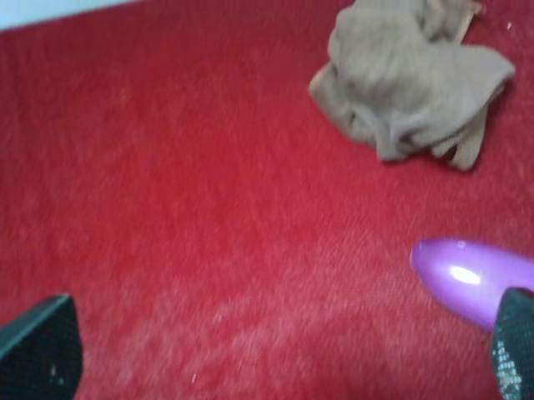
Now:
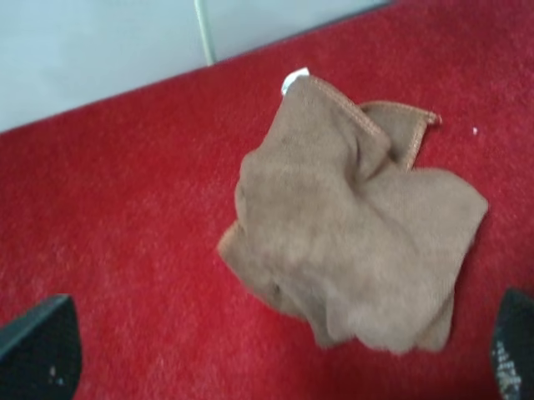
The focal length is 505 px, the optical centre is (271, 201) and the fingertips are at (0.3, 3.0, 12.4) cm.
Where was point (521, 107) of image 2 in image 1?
out of view
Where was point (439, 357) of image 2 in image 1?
[465, 181]
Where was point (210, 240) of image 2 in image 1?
[299, 86]
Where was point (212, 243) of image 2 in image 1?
[301, 88]
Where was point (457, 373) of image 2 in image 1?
[480, 194]
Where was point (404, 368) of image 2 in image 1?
[439, 186]
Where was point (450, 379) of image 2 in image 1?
[474, 198]
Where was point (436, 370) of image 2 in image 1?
[464, 191]
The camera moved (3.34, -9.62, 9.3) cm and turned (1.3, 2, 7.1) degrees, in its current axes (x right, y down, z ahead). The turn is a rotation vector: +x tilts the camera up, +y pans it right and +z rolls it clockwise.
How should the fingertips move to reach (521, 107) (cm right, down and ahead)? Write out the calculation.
In image 1: out of view, so can't triangulate
Depth by eye ≈ 32.0 cm
Right of the camera ≈ 15.6 cm
Down from the camera ≈ -5.9 cm
Offset = (right, down, depth) - fingertips = (15.6, -5.9, 32.0) - (0.3, 3.0, 12.4) = (15.3, -8.9, 19.6) cm
If I closed now, would that point be between the fingertips? no
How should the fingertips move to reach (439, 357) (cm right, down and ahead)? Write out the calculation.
In image 1: (465, 181)
Lens distortion: small
Corrected for the turn = (465, 181) rotated by (-1.3, -2, -7.1) degrees = (442, 170)
Shift in y = 170 - 357 = -187 px
Pixels from centre = 170 - 201 = -31 px
Depth = (focal length · move down - pixels from centre · move ahead) / shift = (505 · (-9.62) - (-31) · 9.3) / (-187) = (-4858.1 - (-288.3)) / (-187) = -4569.8 / (-187) = 24.4 cm
Right of the camera ≈ 8.0 cm
Down from the camera ≈ 7.4 cm
Offset = (right, down, depth) - fingertips = (8.0, 7.4, 24.4) - (0.3, 3.0, 12.4) = (7.7, 4.4, 12.0) cm
If I closed now, would that point be between the fingertips? no
